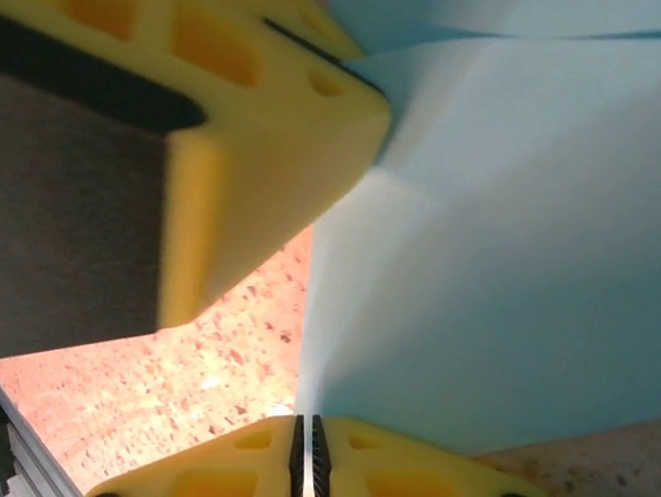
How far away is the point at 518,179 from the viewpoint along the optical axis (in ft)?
0.224

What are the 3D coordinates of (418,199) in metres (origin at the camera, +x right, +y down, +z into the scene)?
(0.013, -0.007, 0.078)

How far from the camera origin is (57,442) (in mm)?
238

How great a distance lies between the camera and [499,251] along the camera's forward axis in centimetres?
7.2

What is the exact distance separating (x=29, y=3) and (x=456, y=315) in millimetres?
65

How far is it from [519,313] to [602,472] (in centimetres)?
2.3

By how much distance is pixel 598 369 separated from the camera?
6.7 cm

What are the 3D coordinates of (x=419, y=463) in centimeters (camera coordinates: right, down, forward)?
(1.2, 2.9, 7.1)

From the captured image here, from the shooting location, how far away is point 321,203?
2.93 inches

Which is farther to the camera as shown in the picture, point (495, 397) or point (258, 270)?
point (258, 270)

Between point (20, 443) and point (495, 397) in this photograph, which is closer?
point (495, 397)

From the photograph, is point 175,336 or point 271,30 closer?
point 271,30

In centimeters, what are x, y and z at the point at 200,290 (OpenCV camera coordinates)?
(-1.5, 0.5, 5.9)

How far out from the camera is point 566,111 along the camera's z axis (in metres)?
0.063

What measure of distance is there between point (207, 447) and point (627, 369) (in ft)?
0.188

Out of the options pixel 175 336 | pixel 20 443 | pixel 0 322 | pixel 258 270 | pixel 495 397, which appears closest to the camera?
pixel 0 322

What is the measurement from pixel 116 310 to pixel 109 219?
1.7 cm

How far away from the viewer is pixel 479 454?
8.1 centimetres

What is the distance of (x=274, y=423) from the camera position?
0.274ft

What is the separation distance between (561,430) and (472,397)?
1.3 centimetres

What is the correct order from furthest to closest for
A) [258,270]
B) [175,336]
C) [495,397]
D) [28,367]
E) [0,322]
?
[28,367] > [175,336] > [258,270] > [495,397] > [0,322]

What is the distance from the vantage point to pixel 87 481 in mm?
220

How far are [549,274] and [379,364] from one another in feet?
0.111
